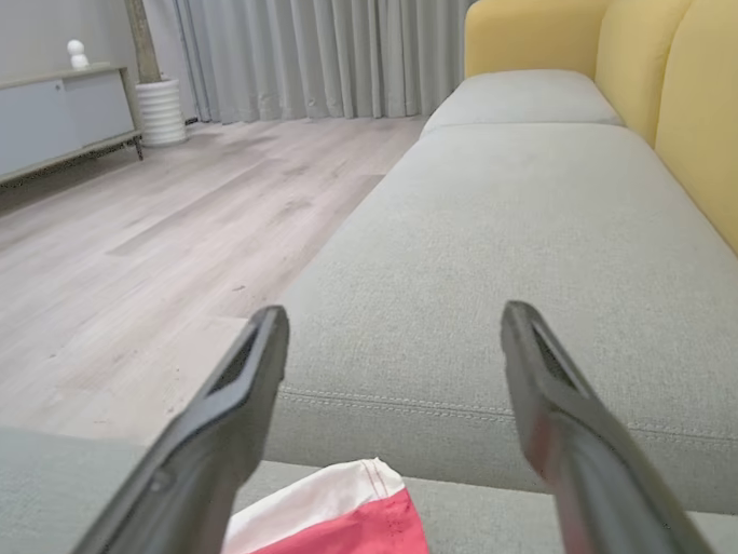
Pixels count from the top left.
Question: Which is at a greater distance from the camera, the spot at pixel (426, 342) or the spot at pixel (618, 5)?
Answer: The more distant is the spot at pixel (618, 5).

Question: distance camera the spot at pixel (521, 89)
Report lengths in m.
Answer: The depth is 1.81 m.

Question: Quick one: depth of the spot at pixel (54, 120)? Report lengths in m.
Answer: The camera is 2.32 m from the spot at pixel (54, 120).

